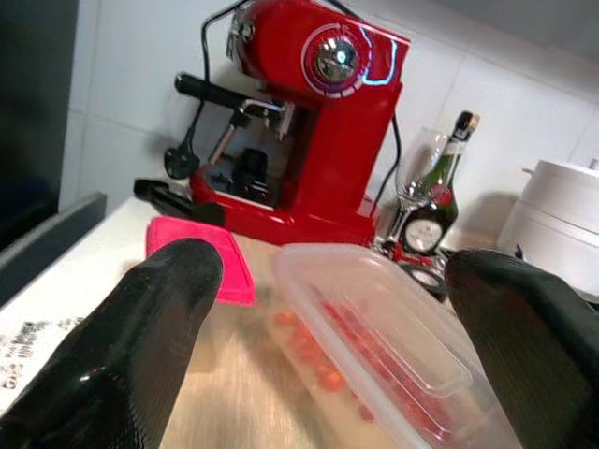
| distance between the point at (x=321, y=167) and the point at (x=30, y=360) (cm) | 34.6 |
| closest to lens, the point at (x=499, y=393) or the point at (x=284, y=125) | point at (x=499, y=393) |
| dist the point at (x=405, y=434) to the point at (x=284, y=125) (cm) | 42.9 |
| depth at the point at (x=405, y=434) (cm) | 16.1 |
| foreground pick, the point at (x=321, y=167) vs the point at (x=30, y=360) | point at (x=30, y=360) |
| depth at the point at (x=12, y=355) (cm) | 21.3 |
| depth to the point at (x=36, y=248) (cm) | 49.4 |
